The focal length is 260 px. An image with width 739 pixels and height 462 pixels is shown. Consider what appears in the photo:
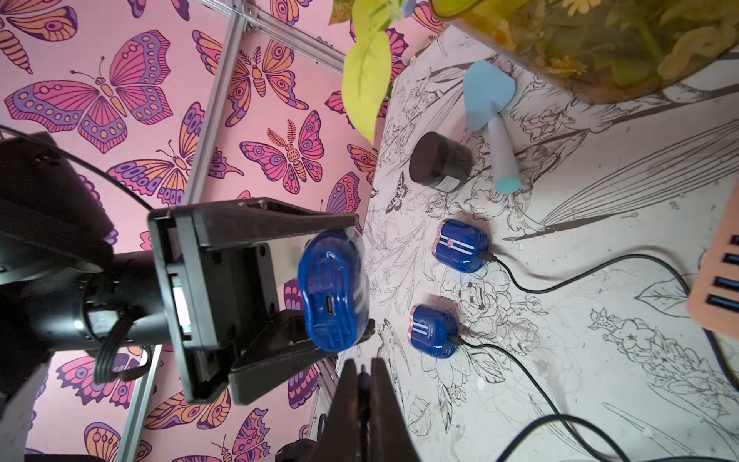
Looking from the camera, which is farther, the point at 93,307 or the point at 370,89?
the point at 93,307

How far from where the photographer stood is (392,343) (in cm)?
44.6

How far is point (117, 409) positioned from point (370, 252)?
0.612 meters

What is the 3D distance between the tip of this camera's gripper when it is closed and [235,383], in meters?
0.081

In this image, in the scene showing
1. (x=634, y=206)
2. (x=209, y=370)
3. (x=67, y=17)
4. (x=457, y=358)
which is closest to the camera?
(x=209, y=370)

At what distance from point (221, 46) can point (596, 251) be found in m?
0.777

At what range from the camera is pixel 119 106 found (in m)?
0.542

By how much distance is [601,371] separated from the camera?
0.196 m

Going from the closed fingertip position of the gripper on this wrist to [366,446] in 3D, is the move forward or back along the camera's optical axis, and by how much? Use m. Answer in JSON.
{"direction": "back", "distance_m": 0.030}

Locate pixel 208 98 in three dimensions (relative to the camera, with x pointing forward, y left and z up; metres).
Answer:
(0.602, 0.358, 0.277)

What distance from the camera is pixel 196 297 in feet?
0.431

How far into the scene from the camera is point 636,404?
17.6 centimetres

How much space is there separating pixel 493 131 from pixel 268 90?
1.844 ft

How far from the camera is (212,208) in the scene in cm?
12.7

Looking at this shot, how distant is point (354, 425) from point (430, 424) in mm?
342

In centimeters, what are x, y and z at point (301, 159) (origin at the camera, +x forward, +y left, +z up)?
(68.9, 16.2, 16.4)

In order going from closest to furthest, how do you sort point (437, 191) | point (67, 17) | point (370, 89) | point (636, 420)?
1. point (370, 89)
2. point (636, 420)
3. point (437, 191)
4. point (67, 17)

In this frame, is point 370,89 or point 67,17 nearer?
point 370,89

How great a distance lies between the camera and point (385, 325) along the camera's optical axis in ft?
1.577

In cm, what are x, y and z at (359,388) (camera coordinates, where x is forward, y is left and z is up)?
(8.0, 0.1, -4.7)

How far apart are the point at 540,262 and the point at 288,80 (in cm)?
67.5

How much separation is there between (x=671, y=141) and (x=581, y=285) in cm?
11.5

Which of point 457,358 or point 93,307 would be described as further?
point 457,358

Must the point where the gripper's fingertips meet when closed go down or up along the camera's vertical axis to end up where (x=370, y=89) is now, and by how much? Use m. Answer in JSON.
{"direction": "up", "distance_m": 0.109}

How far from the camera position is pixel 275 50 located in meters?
0.657

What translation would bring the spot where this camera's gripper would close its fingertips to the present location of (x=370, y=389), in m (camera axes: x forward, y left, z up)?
(-0.015, -0.002, 0.003)

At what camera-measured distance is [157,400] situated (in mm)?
572
